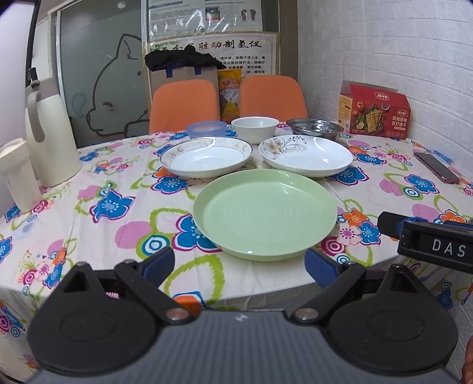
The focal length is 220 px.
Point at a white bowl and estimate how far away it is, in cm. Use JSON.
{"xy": [253, 130], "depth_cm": 47.2}
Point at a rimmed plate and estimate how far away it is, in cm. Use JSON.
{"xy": [202, 157], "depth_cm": 44.6}
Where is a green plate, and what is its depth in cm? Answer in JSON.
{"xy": [258, 215], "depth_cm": 28.3}
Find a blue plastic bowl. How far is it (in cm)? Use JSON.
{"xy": [194, 132], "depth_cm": 47.9}
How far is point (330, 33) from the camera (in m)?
0.87
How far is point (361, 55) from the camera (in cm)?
71.4
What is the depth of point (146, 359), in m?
0.04
